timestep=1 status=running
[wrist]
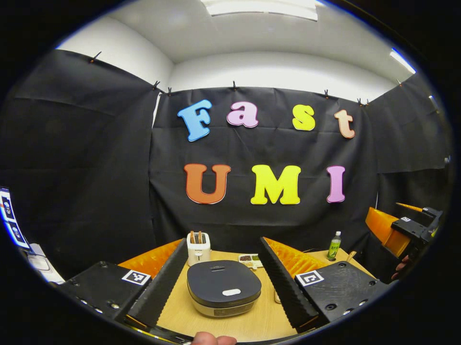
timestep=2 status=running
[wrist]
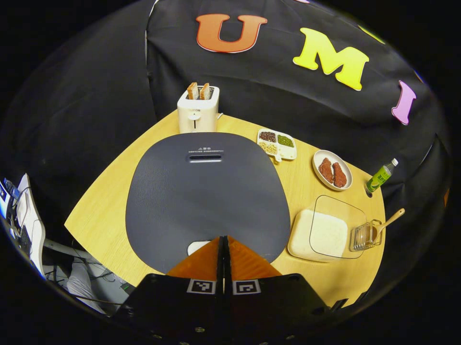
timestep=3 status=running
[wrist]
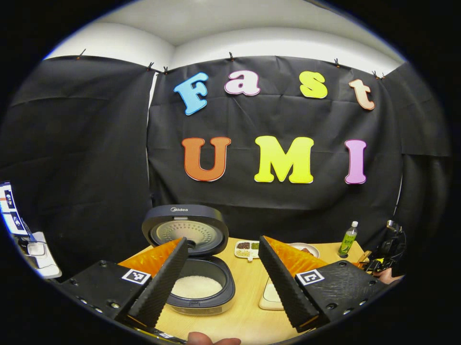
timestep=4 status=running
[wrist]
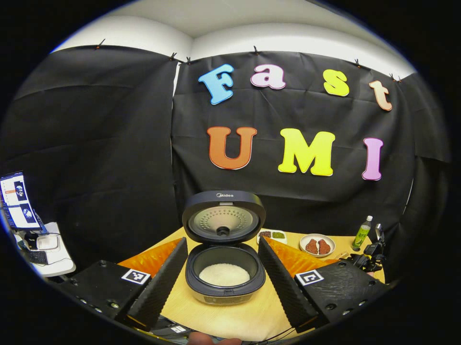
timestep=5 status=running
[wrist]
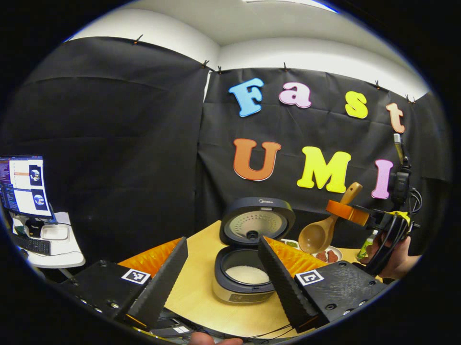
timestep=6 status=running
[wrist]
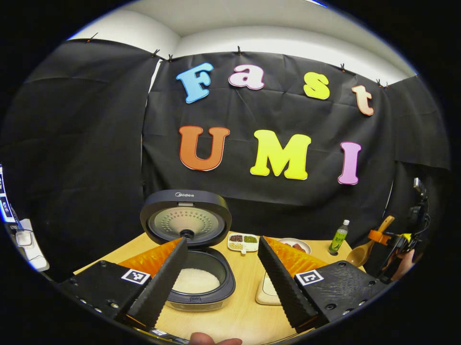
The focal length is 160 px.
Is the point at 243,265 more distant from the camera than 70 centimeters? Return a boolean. false
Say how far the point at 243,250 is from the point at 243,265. 9.3 centimeters
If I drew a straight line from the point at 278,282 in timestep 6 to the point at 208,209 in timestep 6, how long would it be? 24.7 centimeters
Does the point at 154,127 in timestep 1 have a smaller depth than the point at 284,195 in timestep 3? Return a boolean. false
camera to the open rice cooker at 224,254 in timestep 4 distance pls 44.4 centimeters
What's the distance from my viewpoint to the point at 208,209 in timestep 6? 31.0 centimeters
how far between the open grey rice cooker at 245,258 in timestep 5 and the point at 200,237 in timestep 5 31.2 centimeters
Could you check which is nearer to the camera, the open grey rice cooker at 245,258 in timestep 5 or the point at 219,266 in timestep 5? the point at 219,266 in timestep 5
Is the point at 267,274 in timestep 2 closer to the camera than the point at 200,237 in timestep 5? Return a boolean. true
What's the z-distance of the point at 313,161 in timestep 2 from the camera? 46.7 centimeters
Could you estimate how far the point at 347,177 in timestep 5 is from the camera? 75.0 centimeters
